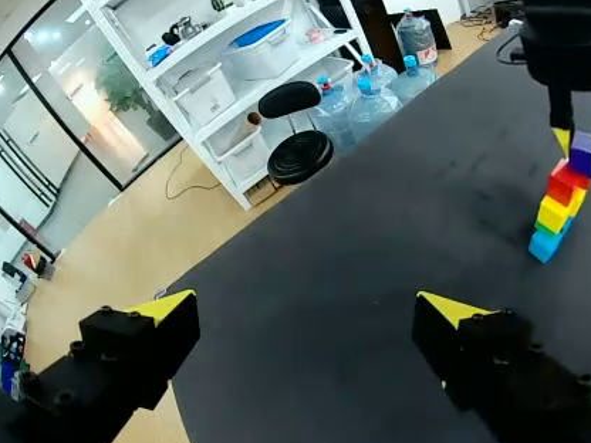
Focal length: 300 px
The distance between the camera and the spot at (81, 249) comes out to 2.8 m.
Seen from the camera, the spot at (362, 181) lies at a depth of 0.5 m.
Looking through the camera, the spot at (77, 239) is about 3.0 m away.
Between the spot at (209, 304) and the spot at (95, 293), the distance is 2.3 m.
The camera sees the spot at (232, 137) at a depth of 1.8 m.
